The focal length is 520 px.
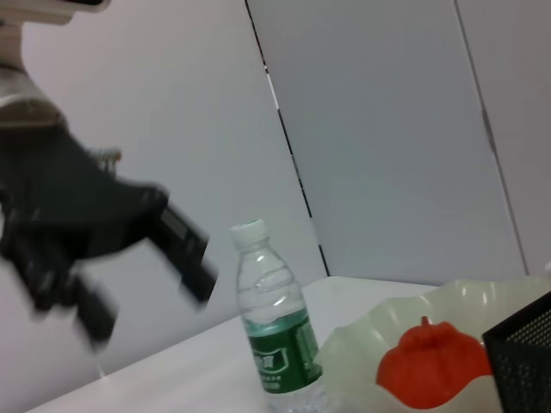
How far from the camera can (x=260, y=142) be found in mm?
902

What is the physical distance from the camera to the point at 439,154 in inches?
25.39

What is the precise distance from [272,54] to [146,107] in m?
0.230

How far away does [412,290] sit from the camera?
728mm

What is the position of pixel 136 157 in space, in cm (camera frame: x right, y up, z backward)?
(-22.5, 7.8, -81.2)

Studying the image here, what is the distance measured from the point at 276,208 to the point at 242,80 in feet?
0.747

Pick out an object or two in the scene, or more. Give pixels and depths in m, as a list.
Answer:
- bottle (273,328): 0.457 m

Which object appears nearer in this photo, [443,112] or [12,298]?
[443,112]

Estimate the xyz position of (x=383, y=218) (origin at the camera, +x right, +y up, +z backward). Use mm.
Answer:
(151, -15, -773)

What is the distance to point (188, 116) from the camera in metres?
0.849

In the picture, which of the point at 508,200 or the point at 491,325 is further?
the point at 508,200

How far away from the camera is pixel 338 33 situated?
0.731m

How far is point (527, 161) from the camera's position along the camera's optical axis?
549 mm

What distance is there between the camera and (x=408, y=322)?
0.506m

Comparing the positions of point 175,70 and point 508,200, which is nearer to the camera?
point 508,200

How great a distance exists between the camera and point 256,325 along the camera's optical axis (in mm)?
462

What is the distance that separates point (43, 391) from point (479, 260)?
617 millimetres

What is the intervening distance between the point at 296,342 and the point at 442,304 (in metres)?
0.152
